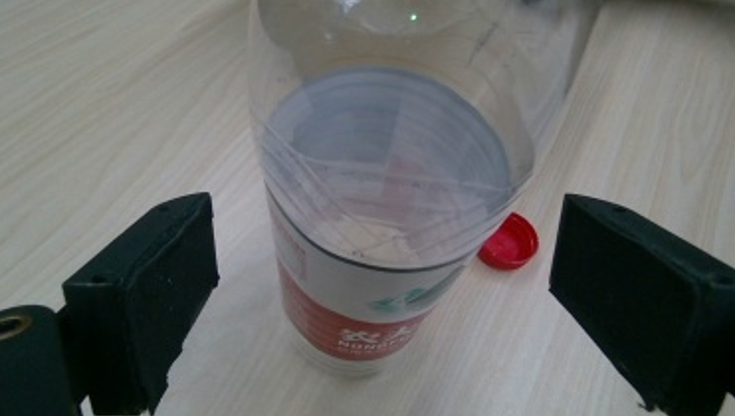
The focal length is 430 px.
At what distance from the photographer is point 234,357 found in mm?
199

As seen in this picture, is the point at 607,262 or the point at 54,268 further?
the point at 54,268

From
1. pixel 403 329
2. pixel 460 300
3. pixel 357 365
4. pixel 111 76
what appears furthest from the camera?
pixel 111 76

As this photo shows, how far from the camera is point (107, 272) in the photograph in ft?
0.215

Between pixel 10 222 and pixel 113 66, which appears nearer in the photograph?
pixel 10 222

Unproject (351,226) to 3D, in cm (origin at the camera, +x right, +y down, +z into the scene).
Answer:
(-0.4, 0.4, 9.9)

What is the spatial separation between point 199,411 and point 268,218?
0.334 ft

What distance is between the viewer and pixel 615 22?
0.382m

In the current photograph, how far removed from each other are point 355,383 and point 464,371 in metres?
0.052

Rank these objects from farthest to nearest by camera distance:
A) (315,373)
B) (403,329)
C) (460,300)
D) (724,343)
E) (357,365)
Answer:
(460,300) → (315,373) → (357,365) → (403,329) → (724,343)

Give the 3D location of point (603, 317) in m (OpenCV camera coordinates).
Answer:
(0.045, 0.021, 0.085)

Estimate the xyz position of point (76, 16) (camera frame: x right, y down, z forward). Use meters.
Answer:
(-0.235, -0.154, 0.331)

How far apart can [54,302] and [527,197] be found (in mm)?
265

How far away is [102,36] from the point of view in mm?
319

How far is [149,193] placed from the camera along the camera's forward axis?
0.245 m

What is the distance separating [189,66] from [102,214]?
132 millimetres

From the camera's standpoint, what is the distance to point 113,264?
0.222 feet

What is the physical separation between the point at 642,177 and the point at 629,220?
0.782 ft

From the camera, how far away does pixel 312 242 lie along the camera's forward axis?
0.098 metres

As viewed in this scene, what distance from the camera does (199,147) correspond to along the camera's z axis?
0.266 meters

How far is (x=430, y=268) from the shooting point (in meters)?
0.101

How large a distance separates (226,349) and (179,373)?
2.3cm

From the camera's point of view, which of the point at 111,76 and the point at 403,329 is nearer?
the point at 403,329
